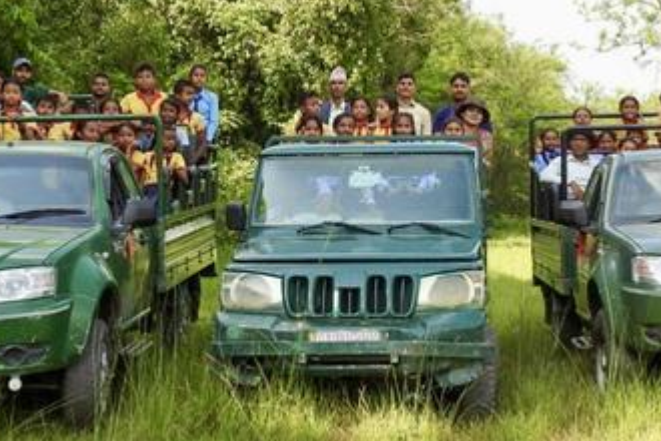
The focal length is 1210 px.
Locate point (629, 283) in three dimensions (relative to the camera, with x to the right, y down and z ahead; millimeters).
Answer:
(1934, 408, 7823)

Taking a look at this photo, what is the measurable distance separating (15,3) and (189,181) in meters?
8.74

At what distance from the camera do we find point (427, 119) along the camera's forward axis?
42.8 feet

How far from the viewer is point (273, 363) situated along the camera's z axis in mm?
7370

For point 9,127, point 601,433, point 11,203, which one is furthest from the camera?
point 9,127

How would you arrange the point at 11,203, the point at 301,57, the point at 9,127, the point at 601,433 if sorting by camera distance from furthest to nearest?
1. the point at 301,57
2. the point at 9,127
3. the point at 11,203
4. the point at 601,433

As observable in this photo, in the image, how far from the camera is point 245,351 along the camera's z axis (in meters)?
7.38

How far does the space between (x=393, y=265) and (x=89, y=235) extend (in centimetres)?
195

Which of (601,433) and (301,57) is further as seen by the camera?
(301,57)

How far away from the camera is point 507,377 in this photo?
8.79 metres

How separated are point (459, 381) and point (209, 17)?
23.8 meters

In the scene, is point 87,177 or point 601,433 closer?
point 601,433

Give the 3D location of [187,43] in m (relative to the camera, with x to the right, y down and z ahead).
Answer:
(-3.58, -4.43, 30.31)

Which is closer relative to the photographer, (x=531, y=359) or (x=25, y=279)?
(x=25, y=279)

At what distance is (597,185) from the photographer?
9.60 metres

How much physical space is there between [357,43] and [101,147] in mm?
22995

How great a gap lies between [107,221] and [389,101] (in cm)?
605

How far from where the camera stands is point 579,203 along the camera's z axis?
9062 mm

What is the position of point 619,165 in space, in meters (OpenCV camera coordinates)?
(2.21, -0.42, 9.24)

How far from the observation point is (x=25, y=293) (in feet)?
22.8

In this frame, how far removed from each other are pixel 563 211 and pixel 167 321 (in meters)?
3.65

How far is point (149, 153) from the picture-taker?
1095 cm

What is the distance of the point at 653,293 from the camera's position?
7569 millimetres
